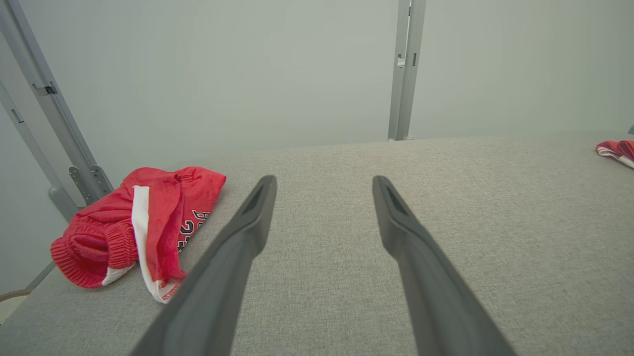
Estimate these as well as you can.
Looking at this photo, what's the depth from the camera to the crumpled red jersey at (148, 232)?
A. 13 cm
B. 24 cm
B

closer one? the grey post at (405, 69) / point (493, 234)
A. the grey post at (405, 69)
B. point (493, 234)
B

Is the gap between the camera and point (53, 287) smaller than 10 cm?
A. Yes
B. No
B

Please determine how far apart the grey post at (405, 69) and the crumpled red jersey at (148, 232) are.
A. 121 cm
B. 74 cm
B

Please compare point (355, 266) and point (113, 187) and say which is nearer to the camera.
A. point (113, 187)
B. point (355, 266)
B

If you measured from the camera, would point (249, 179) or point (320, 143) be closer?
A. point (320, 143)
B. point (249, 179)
B

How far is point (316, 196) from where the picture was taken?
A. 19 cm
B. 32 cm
B

